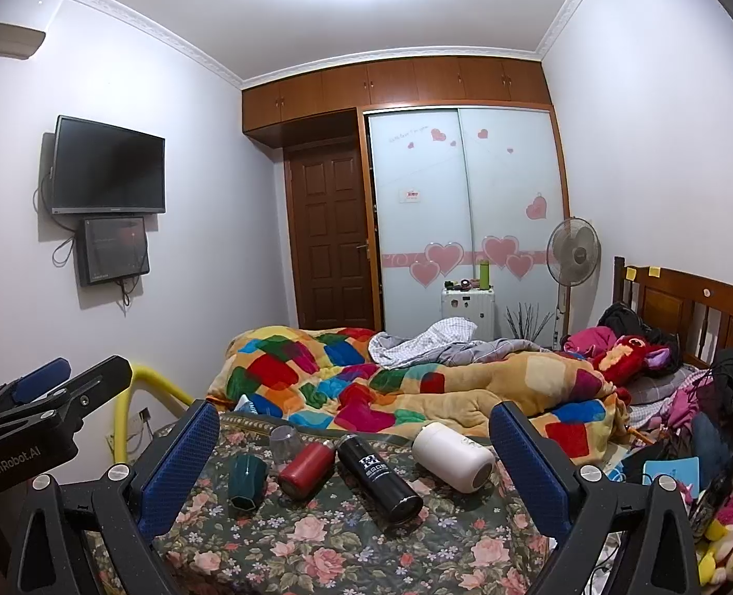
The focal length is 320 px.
The z-distance from the camera to the spot at pixel [475, 264] is 7.5 ft.
Of the spot at pixel [310, 292] and the spot at pixel [344, 333], the one with the larger depth is the spot at pixel [310, 292].
The spot at pixel [487, 280] is at a depth of 6.6 ft.
In camera coordinates, the spot at pixel [480, 542] has a depth of 1.1 ft.
The picture puts the spot at pixel [424, 106] at a depth of 6.9 ft.
The spot at pixel [362, 270] is at a depth of 10.1 ft.
